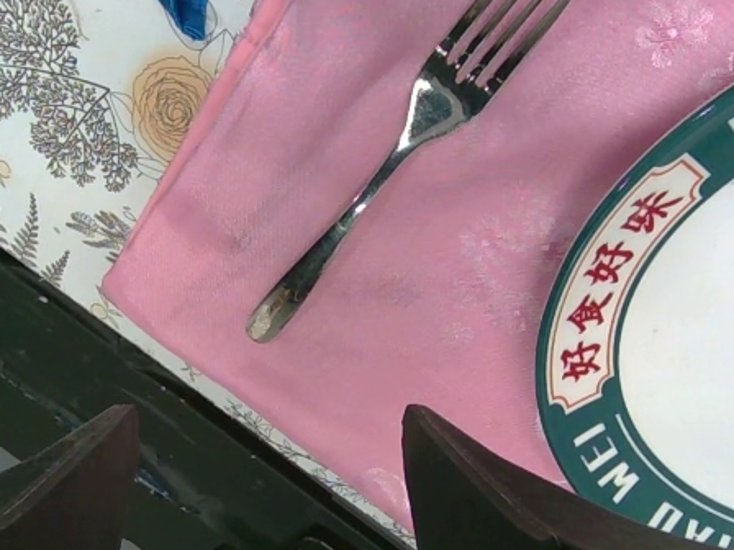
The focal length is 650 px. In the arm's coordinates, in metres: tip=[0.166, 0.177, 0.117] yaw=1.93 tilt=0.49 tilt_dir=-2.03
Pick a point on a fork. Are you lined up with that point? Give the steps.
Fork: at (449, 95)
Spot straight below the gripper: (367, 257)
Offset right in the picture ≈ 0.023 m
Offset up in the picture ≈ 0.058 m
Picture right, in the arm's axes = (cos(yaw), sin(yaw)) = (cos(1.93), sin(1.93)) = (-0.352, 0.936)
Picture up, in the arm's axes = (-sin(yaw), cos(yaw)) = (-0.936, -0.352)
Move = offset right * picture right + offset up * picture up = 0.023 * (-0.352, 0.936) + 0.058 * (-0.936, -0.352) = (-0.062, 0.001) m
New position = tip + move = (0.166, 0.177) + (-0.062, 0.001) = (0.104, 0.178) m
Distance to move = sqrt((-0.062)^2 + 0.001^2) = 0.062 m
Lined up (within 0.02 m)? 0.062 >= 0.02, so no
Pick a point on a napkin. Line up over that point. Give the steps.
Napkin: at (425, 308)
Spot straight below the gripper: (367, 257)
Offset right in the picture ≈ 0.022 m
Offset up in the picture ≈ -0.017 m
Picture right, in the arm's axes = (cos(yaw), sin(yaw)) = (cos(1.93), sin(1.93)) = (-0.352, 0.936)
Picture up, in the arm's axes = (-sin(yaw), cos(yaw)) = (-0.936, -0.352)
Move = offset right * picture right + offset up * picture up = 0.022 * (-0.352, 0.936) + (-0.017) * (-0.936, -0.352) = (0.008, 0.027) m
New position = tip + move = (0.166, 0.177) + (0.008, 0.027) = (0.174, 0.204) m
Distance to move = sqrt(0.008^2 + 0.027^2) = 0.028 m
Lined up already (within 0.02 m)? 0.028 >= 0.02, so no
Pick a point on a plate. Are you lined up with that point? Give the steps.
Plate: at (669, 352)
Spot straight below the gripper: (367, 257)
Offset right in the picture ≈ 0.103 m
Offset up in the picture ≈ -0.016 m
Picture right, in the arm's axes = (cos(yaw), sin(yaw)) = (cos(1.93), sin(1.93)) = (-0.352, 0.936)
Picture up, in the arm's axes = (-sin(yaw), cos(yaw)) = (-0.936, -0.352)
Move = offset right * picture right + offset up * picture up = 0.103 * (-0.352, 0.936) + (-0.016) * (-0.936, -0.352) = (-0.021, 0.102) m
New position = tip + move = (0.166, 0.177) + (-0.021, 0.102) = (0.145, 0.279) m
Distance to move = sqrt((-0.021)^2 + 0.102^2) = 0.104 m
Lined up (within 0.02 m)? 0.104 >= 0.02, so no
